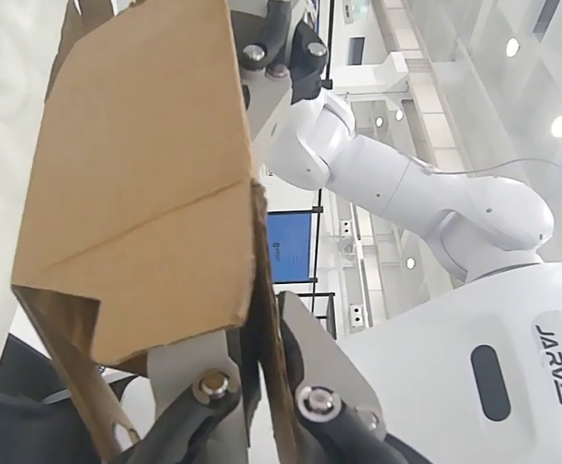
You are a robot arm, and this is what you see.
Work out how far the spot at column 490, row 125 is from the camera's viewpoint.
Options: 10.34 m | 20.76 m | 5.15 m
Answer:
5.15 m
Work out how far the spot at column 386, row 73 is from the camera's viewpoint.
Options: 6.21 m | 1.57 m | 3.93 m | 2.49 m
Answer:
6.21 m
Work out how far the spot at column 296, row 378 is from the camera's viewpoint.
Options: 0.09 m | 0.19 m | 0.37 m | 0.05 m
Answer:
0.09 m
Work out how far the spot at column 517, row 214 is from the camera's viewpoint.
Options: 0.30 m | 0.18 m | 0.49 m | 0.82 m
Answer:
0.49 m
